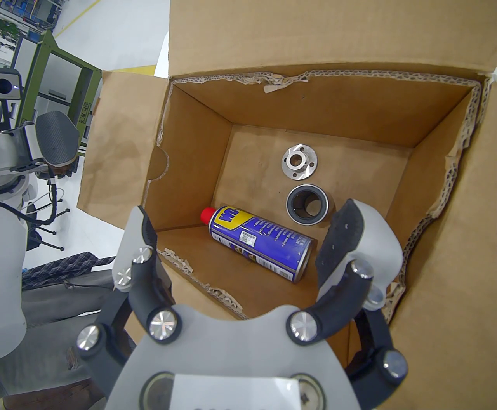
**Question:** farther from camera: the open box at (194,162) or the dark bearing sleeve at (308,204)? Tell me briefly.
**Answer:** The open box, by depth.

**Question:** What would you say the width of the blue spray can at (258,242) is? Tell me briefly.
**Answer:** Roughly 6.2 cm.

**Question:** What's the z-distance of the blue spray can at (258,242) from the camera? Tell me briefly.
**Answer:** Approximately 26.2 cm.

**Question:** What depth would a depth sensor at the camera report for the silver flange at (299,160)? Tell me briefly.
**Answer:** About 29.7 cm.

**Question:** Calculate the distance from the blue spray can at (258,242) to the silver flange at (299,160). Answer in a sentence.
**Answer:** It comes to 14.6 cm.

